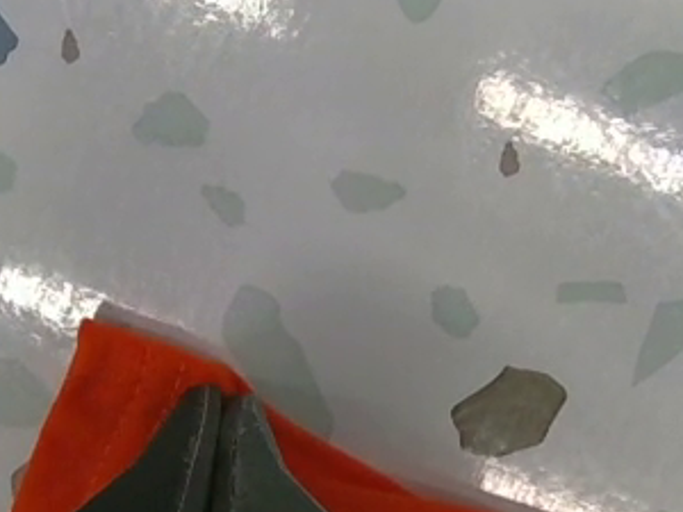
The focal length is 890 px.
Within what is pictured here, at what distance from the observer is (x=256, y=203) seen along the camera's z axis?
0.475ft

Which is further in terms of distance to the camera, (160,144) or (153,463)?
(160,144)

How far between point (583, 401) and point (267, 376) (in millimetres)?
52

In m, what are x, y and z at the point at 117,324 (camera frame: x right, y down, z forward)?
(-0.039, 0.012, 0.150)

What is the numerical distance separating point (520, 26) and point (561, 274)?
0.129 ft

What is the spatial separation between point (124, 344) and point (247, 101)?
0.046 metres

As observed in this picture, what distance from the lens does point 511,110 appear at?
140mm

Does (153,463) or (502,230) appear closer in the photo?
(153,463)

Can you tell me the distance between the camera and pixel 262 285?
0.147 m

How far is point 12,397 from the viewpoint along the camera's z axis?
154 millimetres

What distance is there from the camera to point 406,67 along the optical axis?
140mm

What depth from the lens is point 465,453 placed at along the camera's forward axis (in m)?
0.151

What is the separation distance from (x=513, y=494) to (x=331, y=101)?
0.073 metres

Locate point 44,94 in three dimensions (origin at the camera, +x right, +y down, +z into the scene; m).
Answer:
(-0.049, -0.027, 0.143)

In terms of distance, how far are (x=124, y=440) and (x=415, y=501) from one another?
0.169 ft

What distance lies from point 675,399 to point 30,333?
0.356ft

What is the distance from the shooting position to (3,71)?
14.3cm

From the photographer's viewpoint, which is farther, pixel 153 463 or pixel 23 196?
pixel 23 196

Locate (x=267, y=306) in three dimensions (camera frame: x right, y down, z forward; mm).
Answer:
(-13, 8, 148)

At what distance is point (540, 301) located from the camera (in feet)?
0.478

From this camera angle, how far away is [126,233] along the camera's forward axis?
147 millimetres
